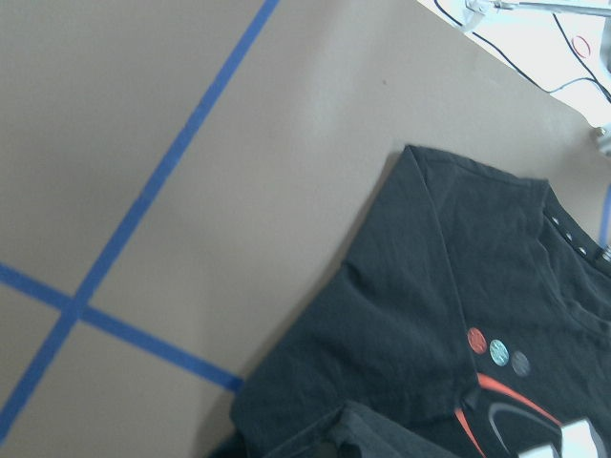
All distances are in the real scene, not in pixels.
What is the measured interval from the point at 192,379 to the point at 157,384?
2.1cm

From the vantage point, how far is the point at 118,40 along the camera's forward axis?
1.064 feet

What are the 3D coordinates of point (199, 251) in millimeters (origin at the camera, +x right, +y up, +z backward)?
(-73, -14, -303)

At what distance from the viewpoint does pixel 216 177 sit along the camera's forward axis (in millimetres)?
322

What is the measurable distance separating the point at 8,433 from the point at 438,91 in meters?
0.42

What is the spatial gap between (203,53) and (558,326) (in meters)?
0.38

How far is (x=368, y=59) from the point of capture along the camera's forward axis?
15.99 inches

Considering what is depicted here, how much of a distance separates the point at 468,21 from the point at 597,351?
455mm

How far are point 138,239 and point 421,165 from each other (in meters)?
0.24

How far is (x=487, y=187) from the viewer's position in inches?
16.07

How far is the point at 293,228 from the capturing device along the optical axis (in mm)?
334

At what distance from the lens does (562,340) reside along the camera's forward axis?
0.39m

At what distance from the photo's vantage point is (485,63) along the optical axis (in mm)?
462

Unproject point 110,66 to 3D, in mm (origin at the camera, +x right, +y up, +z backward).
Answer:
(-140, 118, -317)

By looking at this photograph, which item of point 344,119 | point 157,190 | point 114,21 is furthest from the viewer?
point 344,119

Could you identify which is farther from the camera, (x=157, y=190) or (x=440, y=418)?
(x=440, y=418)

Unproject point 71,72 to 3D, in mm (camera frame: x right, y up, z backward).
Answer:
(-162, 110, -306)

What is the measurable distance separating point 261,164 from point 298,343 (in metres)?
0.14

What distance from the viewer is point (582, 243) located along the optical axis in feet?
1.42

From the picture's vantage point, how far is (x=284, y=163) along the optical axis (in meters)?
0.35

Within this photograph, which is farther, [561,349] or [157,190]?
[561,349]

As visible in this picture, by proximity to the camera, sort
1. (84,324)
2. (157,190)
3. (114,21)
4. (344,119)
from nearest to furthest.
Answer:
(84,324)
(157,190)
(114,21)
(344,119)

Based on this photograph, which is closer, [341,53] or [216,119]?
[216,119]
